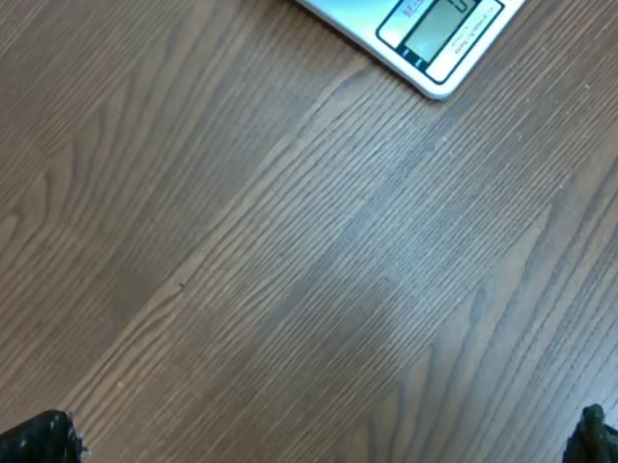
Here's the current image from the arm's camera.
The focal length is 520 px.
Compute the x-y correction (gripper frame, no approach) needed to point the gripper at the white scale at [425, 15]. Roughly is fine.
Aligning the claw with the white scale at [425, 15] in the end effector's frame takes 6 centimeters right and 6 centimeters up.

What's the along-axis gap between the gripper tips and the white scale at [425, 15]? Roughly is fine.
To be level with the white scale at [425, 15], the gripper must still advance 29 centimeters.

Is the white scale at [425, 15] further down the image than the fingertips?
No.

